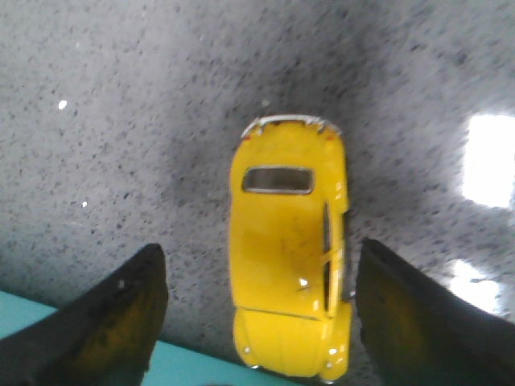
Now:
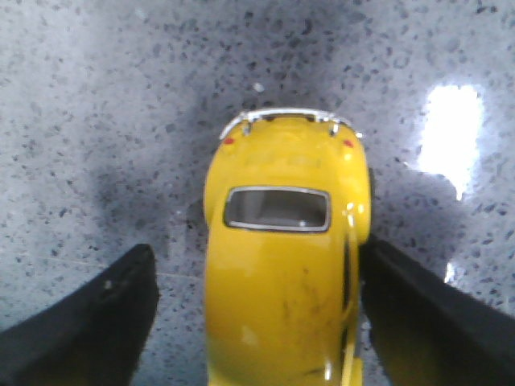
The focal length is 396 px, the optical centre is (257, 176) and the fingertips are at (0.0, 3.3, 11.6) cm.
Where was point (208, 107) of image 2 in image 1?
[230, 117]
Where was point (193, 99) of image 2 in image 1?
[219, 112]
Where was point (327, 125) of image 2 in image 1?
[315, 127]
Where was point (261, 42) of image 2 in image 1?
[265, 72]
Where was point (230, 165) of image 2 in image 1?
[247, 153]
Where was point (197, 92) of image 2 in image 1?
[222, 107]
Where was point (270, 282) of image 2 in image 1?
[271, 227]
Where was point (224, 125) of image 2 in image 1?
[244, 128]
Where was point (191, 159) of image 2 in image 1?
[218, 154]
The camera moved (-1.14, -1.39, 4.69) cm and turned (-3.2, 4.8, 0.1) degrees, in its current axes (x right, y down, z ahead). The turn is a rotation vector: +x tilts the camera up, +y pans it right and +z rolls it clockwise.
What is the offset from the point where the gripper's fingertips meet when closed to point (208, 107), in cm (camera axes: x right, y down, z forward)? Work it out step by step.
Same point in image 1: (230, 117)
Lens distortion: small
With the camera's turn undone = (230, 117) rotated by (3.2, -4.8, -0.1) degrees = (196, 94)
Parallax in y = 94 − 107 = -13 px
Pixels from centre = 94 − 176 = -82 px
Depth = (focal length × move down − pixels from centre × move ahead) / parallax = (396 × (-1.39) − (-82) × 4.69) / (-13) = (-550.44 − (-384.58)) / (-13) = -165.86 / (-13) = 12.8 cm
Right of the camera = (x − centre x) × depth / focal length = (208 − 257) × 12.8 / 396 = -1.6 cm
Down from the camera = (y − centre y) × depth / focal length = (107 − 176) × 12.8 / 396 = -2.2 cm
Offset = (right, down, depth) − fingertips = (-1.6, -2.2, 12.8) − (0.0, 3.3, 11.6) = (-1.6, -5.5, 1.2) cm
Would the fingertips close on that exact spot? no
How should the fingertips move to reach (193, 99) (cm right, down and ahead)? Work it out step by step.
Same point in image 1: (219, 112)
Lens distortion: small
With the camera's turn undone = (219, 112) rotated by (3.2, -4.8, -0.1) degrees = (184, 88)
Parallax in y = 88 − 99 = -11 px
Pixels from centre = 88 − 176 = -88 px
Depth = (focal length × move down − pixels from centre × move ahead) / parallax = (396 × (-1.39) − (-88) × 4.69) / (-11) = (-550.44 − (-412.72)) / (-11) = -137.72 / (-11) = 12.5 cm
Right of the camera = (x − centre x) × depth / focal length = (193 − 257) × 12.5 / 396 = -2.0 cm
Down from the camera = (y − centre y) × depth / focal length = (99 − 176) × 12.5 / 396 = -2.4 cm
Offset = (right, down, depth) − fingertips = (-2.0, -2.4, 12.5) − (0.0, 3.3, 11.6) = (-2.0, -5.7, 0.9) cm
Would the fingertips close on that exact spot? no
